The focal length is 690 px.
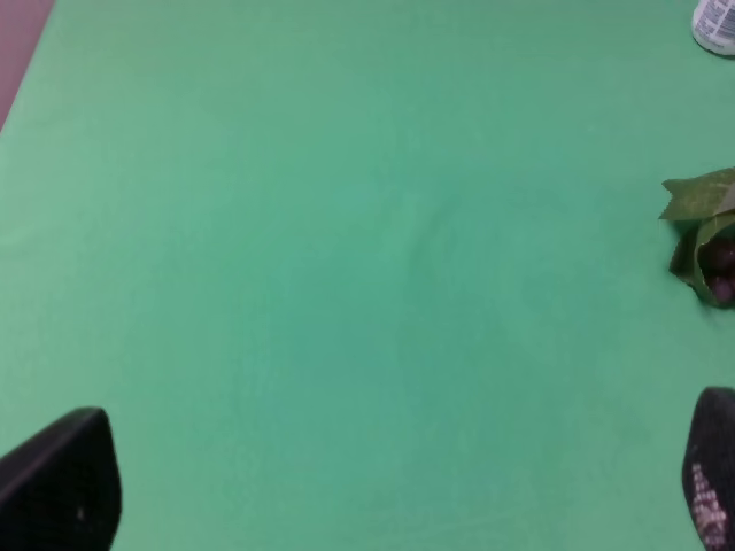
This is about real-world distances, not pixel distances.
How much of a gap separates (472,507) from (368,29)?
350 millimetres

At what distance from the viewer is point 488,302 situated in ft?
1.300

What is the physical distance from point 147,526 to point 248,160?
0.750 feet

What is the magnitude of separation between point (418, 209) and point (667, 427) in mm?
185

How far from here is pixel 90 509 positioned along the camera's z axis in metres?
0.114

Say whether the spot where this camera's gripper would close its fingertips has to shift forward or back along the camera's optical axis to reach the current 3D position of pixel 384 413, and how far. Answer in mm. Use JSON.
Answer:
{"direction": "forward", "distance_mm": 236}

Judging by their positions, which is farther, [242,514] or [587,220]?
[587,220]

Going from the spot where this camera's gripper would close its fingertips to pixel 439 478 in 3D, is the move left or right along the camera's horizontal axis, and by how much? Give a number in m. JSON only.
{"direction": "right", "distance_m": 0.029}

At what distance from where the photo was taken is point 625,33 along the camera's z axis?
20.42 inches

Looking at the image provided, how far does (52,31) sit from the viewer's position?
51.1 centimetres

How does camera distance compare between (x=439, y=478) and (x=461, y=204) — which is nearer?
(x=439, y=478)

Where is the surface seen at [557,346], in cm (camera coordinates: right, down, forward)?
(10.1, 3.6, 38.3)

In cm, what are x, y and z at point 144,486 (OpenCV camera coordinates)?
(-11.1, 10.0, 34.0)

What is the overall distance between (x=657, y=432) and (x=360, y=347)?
159 millimetres

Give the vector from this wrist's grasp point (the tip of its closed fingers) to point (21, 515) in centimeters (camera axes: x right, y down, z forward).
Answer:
(-5.2, 0.2, -2.8)

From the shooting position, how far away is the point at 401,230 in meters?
0.422

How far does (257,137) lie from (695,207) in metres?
0.268

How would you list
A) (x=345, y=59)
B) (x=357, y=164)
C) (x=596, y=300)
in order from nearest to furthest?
(x=596, y=300), (x=357, y=164), (x=345, y=59)

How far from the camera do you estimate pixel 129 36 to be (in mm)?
509

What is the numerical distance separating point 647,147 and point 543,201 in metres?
0.086

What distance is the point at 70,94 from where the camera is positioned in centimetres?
47.8

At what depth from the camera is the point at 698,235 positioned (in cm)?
37.1

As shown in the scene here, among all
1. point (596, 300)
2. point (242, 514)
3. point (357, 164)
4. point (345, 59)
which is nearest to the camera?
point (242, 514)

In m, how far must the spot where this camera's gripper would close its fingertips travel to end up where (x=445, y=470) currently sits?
0.233

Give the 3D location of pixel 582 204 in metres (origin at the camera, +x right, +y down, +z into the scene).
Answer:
(0.130, -0.047, 0.436)

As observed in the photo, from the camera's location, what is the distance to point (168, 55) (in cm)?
49.9
